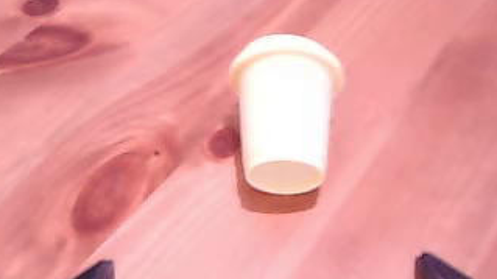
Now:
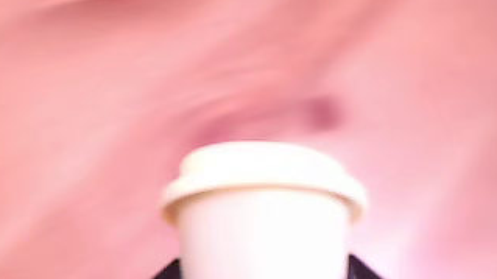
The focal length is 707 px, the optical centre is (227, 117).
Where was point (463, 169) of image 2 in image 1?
[366, 173]
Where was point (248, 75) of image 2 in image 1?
[155, 116]
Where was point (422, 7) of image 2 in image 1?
hidden
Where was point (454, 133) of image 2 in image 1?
[355, 144]
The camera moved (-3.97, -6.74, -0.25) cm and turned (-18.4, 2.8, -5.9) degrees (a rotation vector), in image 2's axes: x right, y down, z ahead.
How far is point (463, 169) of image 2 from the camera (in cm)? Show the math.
Match in image 1: (366, 173)
Lens distortion: small
Without the rotation = (366, 173) rotated by (18.4, -2.8, 5.9) degrees = (338, -44)
Disparity in y = -44 - 169 = -213 px
Pixels from centre = -44 - 117 = -161 px
Depth = (focal length * move down - pixels from centre * move ahead) / disparity = (707 * (-6.74) - (-161) * (-0.25)) / (-213) = (-4765.18 - 40.25) / (-213) = -4805.43 / (-213) = 22.6 cm
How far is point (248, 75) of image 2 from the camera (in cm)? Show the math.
Match in image 1: (155, 116)
Lens distortion: small
Without the rotation = (155, 116) rotated by (18.4, -2.8, 5.9) degrees = (127, -130)
Disparity in y = -130 - 75 = -205 px
Pixels from centre = -130 - 117 = -247 px
Depth = (focal length * move down - pixels from centre * move ahead) / disparity = (707 * (-6.74) - (-247) * (-0.25)) / (-205) = (-4765.18 - 61.75) / (-205) = -4826.93 / (-205) = 23.5 cm
